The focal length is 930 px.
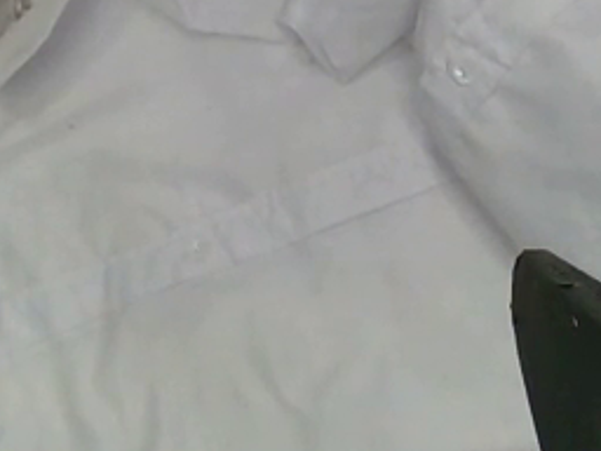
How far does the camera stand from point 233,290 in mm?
433

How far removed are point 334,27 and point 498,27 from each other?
3.68 inches

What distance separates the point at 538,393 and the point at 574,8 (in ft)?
0.783

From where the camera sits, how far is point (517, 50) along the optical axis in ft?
1.145

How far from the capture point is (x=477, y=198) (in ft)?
1.360

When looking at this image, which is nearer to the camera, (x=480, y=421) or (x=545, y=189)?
(x=545, y=189)

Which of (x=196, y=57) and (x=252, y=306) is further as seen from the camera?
(x=196, y=57)

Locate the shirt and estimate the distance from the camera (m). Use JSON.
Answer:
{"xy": [301, 149], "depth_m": 0.441}

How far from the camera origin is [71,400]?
43.9 centimetres

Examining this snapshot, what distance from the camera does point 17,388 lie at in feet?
1.469

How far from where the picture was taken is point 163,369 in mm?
431

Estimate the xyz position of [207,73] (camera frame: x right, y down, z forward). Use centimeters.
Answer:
(-4.7, -7.7, 46.4)

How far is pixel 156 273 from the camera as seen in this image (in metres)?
0.444

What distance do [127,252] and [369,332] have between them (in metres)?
0.125

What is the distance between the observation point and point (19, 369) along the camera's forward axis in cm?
45.0

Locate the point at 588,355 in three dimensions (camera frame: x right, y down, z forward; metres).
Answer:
(0.035, 0.016, 0.114)

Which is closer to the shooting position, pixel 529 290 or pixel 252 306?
pixel 529 290

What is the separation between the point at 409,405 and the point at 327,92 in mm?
151
